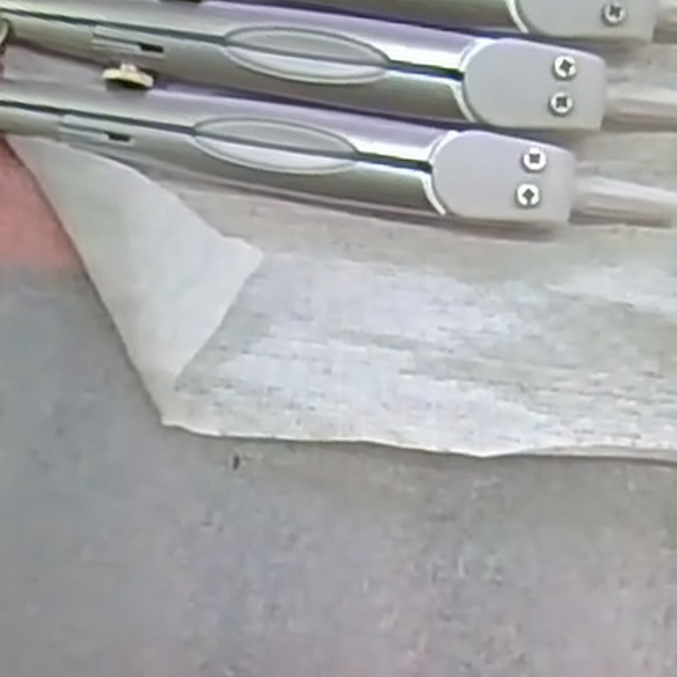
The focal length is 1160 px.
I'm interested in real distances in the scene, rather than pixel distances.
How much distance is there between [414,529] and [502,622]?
19mm

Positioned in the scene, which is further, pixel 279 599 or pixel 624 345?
pixel 624 345

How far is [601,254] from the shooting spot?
0.637 ft

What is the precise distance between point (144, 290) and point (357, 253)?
0.04 metres

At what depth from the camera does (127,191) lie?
7.40 inches

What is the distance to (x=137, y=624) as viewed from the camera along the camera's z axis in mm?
162

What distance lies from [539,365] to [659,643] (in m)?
0.05

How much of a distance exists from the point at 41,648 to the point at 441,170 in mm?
94

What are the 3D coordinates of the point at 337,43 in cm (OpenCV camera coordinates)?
(0.0, -4.9, 19.4)

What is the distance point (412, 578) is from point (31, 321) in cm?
7.4

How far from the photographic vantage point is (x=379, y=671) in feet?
0.55

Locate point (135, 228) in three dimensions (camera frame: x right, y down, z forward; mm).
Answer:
(-31, -17, 186)

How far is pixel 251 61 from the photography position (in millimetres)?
194

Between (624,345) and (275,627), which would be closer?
(275,627)

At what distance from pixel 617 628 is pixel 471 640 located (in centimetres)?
2.6

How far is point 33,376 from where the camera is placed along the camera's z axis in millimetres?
187

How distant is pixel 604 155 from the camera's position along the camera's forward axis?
7.76 inches

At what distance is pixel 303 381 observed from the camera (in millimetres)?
182

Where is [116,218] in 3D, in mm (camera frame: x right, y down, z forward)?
(-35, -19, 188)

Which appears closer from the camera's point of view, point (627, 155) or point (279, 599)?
point (279, 599)

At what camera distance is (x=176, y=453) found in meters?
0.18
